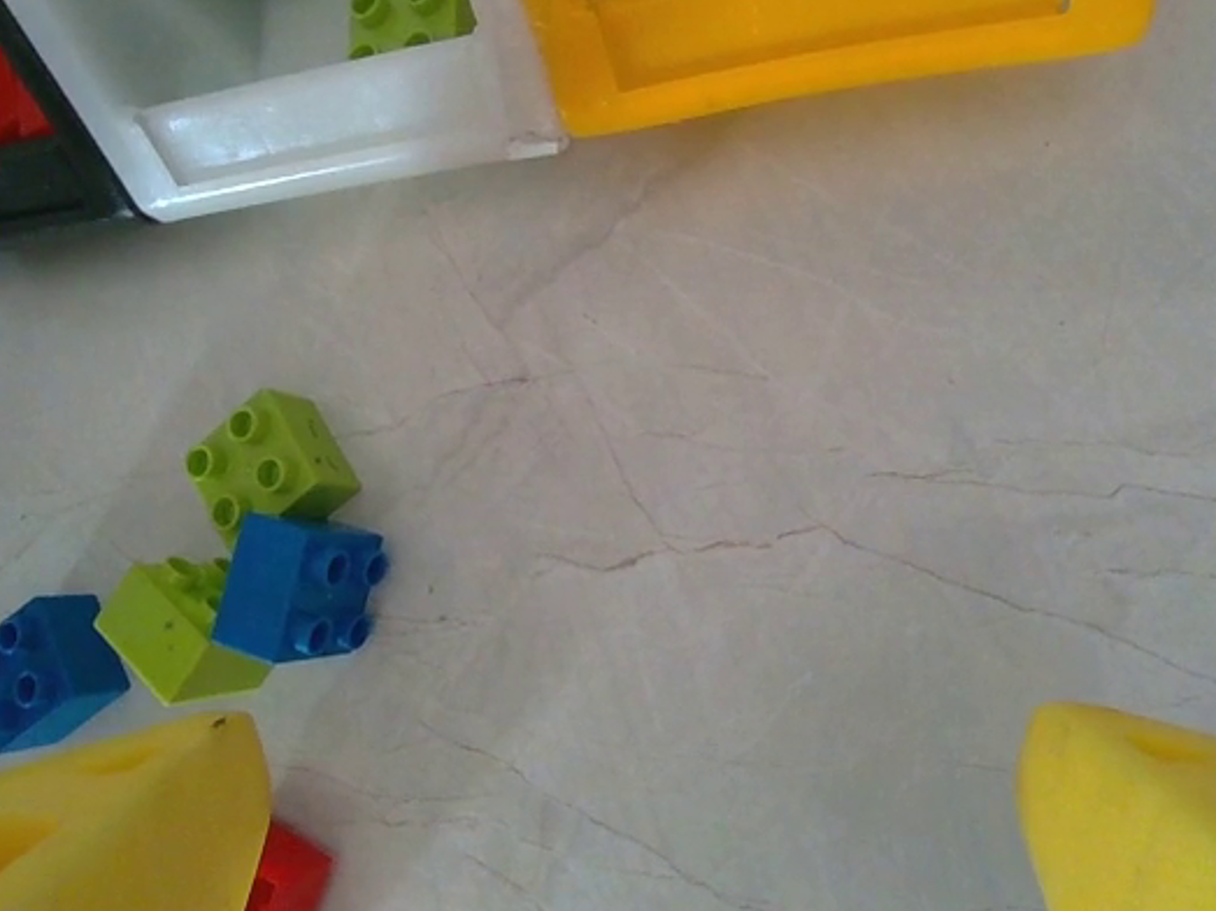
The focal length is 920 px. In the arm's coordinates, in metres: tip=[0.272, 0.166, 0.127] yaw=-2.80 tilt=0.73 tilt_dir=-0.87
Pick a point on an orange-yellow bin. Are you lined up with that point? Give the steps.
Orange-yellow bin: pixel (821, 49)
Where the gripper would land if lowered vertically: (795, 676)
Gap right in the image: about 0.018 m
Gap up in the image: about 0.124 m
Image right, in the arm's axes = (cos(yaw), sin(yaw)) = (cos(-2.80), sin(-2.80)) = (-0.942, -0.335)
Image up, in the arm's axes = (-sin(yaw), cos(yaw)) = (0.335, -0.942)
Move = gap right * image right + gap up * image up = 0.018 * (-0.942, -0.335) + 0.124 * (0.335, -0.942) = (0.025, -0.123) m
New position = tip + move = (0.272, 0.166) + (0.025, -0.123) = (0.297, 0.043) m
Length of the move = sqrt(0.025^2 + (-0.123)^2) = 0.126 m
Lined up (within 0.02 m)? 0.126 >= 0.02, so no
